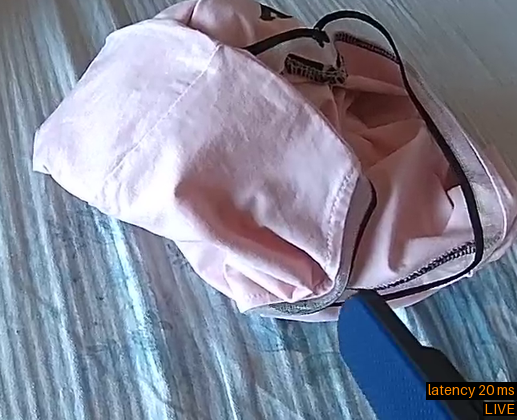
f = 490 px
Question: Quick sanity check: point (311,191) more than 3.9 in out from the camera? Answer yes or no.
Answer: yes

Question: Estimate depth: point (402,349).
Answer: about 3.8 in

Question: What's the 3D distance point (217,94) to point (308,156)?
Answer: about 1.8 in

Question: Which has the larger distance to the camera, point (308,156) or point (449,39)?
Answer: point (449,39)

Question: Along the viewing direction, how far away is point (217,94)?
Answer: about 7.6 in

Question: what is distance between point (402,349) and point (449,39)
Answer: about 16.0 in

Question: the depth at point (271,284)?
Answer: about 8.6 in

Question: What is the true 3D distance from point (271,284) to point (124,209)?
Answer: about 2.8 in

